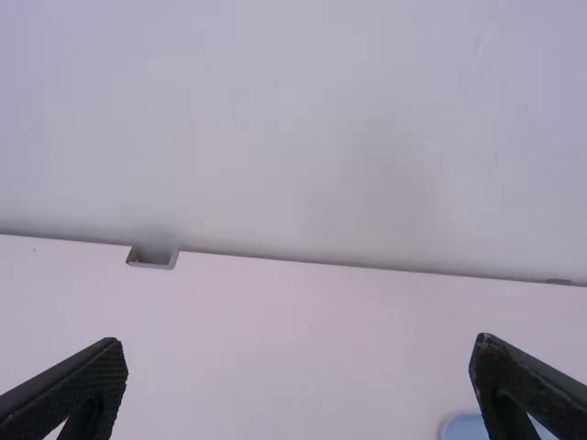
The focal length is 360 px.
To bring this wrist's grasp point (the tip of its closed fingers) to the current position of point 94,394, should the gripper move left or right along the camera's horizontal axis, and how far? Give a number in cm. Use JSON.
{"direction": "left", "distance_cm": 4.6}

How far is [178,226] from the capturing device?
491mm

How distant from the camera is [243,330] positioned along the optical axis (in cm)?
42.7

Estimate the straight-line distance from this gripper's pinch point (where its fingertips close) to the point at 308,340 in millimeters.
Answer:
346

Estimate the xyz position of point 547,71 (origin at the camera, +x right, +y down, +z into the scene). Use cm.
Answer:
(21.7, -13.2, 30.6)

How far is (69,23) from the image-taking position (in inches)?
11.96

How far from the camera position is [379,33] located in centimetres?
29.2

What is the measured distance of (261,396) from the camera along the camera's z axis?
0.379m

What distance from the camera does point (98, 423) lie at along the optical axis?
0.083 m

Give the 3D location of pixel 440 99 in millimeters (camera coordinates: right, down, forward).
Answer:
(135, -116, 331)

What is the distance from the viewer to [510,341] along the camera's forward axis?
44.3 cm

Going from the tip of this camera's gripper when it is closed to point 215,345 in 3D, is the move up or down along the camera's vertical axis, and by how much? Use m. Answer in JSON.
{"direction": "down", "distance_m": 0.104}

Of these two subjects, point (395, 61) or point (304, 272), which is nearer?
point (395, 61)

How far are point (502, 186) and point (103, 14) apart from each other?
1.406 ft

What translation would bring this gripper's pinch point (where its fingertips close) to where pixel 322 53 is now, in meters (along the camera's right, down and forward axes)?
(0.023, -0.182, 0.213)

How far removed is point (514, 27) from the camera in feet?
0.928

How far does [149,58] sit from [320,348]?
1.149 ft

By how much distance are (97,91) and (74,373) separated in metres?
0.352

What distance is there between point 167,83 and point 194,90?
2.6 centimetres

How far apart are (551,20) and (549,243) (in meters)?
0.295

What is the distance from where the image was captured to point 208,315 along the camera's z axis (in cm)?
43.7

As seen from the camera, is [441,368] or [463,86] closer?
[463,86]

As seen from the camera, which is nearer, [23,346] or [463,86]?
[463,86]

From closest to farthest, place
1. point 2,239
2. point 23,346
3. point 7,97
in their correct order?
point 7,97 → point 23,346 → point 2,239

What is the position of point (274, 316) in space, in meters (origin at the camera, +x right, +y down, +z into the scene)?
(-0.025, 0.114, 0.443)

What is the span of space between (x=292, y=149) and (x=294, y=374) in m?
0.247

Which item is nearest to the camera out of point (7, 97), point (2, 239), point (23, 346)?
point (7, 97)
